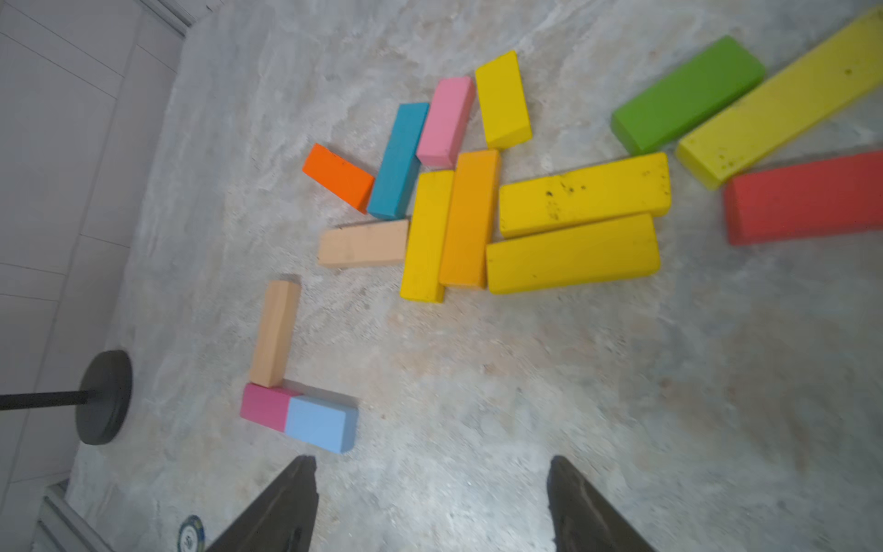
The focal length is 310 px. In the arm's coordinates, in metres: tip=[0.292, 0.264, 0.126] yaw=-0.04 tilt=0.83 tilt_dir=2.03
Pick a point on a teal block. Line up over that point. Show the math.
Teal block: pixel (399, 161)
Spot straight below the gripper: (513, 422)
Error right in the picture ≈ -0.078 m
Error up in the picture ≈ 0.183 m
Picture right, in the arm's axes = (cos(yaw), sin(yaw)) = (cos(-0.04), sin(-0.04)) = (0.999, -0.040)
Picture up, in the arm's axes = (-sin(yaw), cos(yaw)) = (0.040, 0.999)
Move = error right × picture right + error up × picture up = -0.078 × (0.999, -0.040) + 0.183 × (0.040, 0.999) = (-0.071, 0.186) m
Goal = tip + move = (0.292, 0.264) + (-0.071, 0.186) = (0.221, 0.450) m
Distance to move = √((-0.071)² + 0.186²) = 0.199 m
Lined up to begin with (within 0.02 m)? 0.199 ≥ 0.02, so no
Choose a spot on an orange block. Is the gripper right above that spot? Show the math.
Orange block: pixel (340, 176)
Spot straight below the gripper: (513, 422)
Error right in the picture ≈ -0.141 m
Error up in the picture ≈ 0.187 m
Picture right, in the arm's axes = (cos(yaw), sin(yaw)) = (cos(-0.04), sin(-0.04)) = (0.999, -0.040)
Picture up, in the arm's axes = (-sin(yaw), cos(yaw)) = (0.040, 0.999)
Move = error right × picture right + error up × picture up = -0.141 × (0.999, -0.040) + 0.187 × (0.040, 0.999) = (-0.133, 0.192) m
Goal = tip + move = (0.292, 0.264) + (-0.133, 0.192) = (0.159, 0.456) m
Distance to move = √((-0.133)² + 0.192²) = 0.234 m
Lined up (within 0.02 m)? 0.234 ≥ 0.02, so no
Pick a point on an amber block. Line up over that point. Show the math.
Amber block: pixel (471, 216)
Spot straight below the gripper: (513, 422)
Error right in the picture ≈ -0.018 m
Error up in the picture ≈ 0.124 m
Picture right, in the arm's axes = (cos(yaw), sin(yaw)) = (cos(-0.04), sin(-0.04)) = (0.999, -0.040)
Picture up, in the arm's axes = (-sin(yaw), cos(yaw)) = (0.040, 0.999)
Move = error right × picture right + error up × picture up = -0.018 × (0.999, -0.040) + 0.124 × (0.040, 0.999) = (-0.013, 0.125) m
Goal = tip + move = (0.292, 0.264) + (-0.013, 0.125) = (0.279, 0.389) m
Distance to move = √((-0.013)² + 0.125²) = 0.126 m
Lined up to begin with (within 0.02 m)? 0.126 ≥ 0.02, so no
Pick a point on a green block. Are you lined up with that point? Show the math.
Green block: pixel (688, 92)
Spot straight below the gripper: (513, 422)
Error right in the picture ≈ 0.107 m
Error up in the picture ≈ 0.167 m
Picture right, in the arm's axes = (cos(yaw), sin(yaw)) = (cos(-0.04), sin(-0.04)) = (0.999, -0.040)
Picture up, in the arm's axes = (-sin(yaw), cos(yaw)) = (0.040, 0.999)
Move = error right × picture right + error up × picture up = 0.107 × (0.999, -0.040) + 0.167 × (0.040, 0.999) = (0.114, 0.163) m
Goal = tip + move = (0.292, 0.264) + (0.114, 0.163) = (0.406, 0.427) m
Distance to move = √(0.114² + 0.163²) = 0.199 m
Lined up (within 0.02 m)? 0.199 ≥ 0.02, so no
